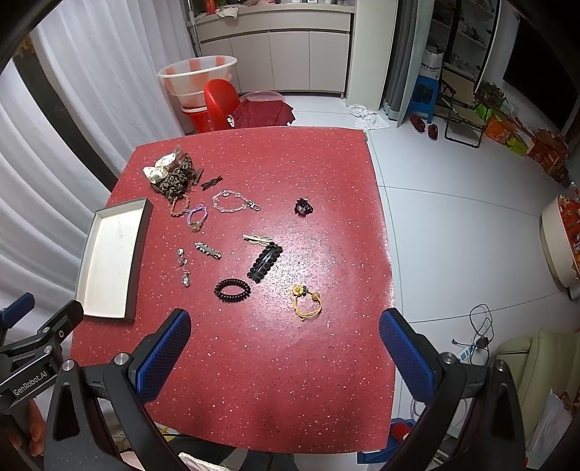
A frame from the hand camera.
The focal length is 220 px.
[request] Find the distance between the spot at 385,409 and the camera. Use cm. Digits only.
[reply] 27.8
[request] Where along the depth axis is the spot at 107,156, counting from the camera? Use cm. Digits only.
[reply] 62.0
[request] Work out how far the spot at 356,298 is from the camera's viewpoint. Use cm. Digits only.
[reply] 36.7
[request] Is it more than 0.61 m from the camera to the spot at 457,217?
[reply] Yes
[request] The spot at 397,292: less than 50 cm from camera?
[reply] No
